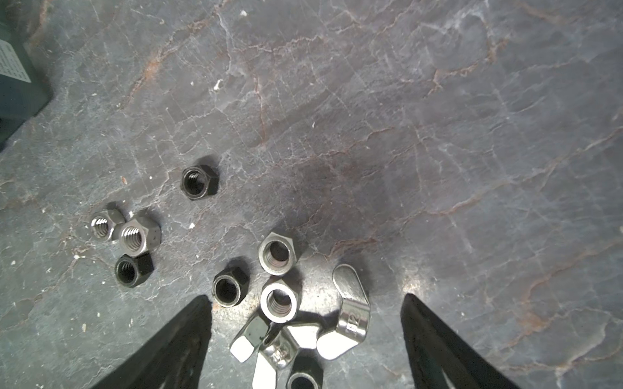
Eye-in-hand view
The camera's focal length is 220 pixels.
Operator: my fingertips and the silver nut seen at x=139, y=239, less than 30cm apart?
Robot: Yes
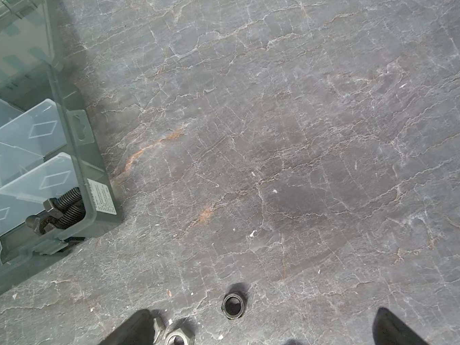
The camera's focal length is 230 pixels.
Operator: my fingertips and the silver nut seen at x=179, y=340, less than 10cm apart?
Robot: No
